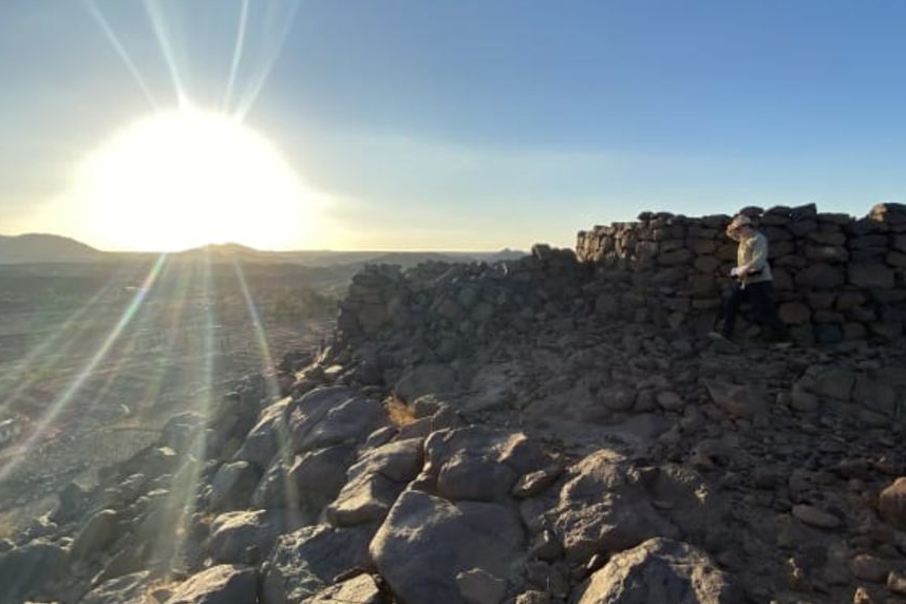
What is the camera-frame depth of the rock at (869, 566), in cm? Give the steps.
Edges: (850, 568), (889, 568)
Actual size across the line of sight ≈ 23.5 cm
Size in pixels = 889 − 850 = 39 px
Focal length ≈ 660 px
Distance from the camera = focal length × actual size ÷ size in pixels = 660 × 23.5 ÷ 39 = 397.7 cm
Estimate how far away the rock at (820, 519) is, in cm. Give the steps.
Edges: (791, 509), (842, 525)
Actual size across the line of sight ≈ 35.4 cm
Size in pixels = √((842 − 791)² + (525 − 509)²) = 53 px
Distance from the camera = focal length × actual size ÷ size in pixels = 660 × 35.4 ÷ 53 = 440.8 cm
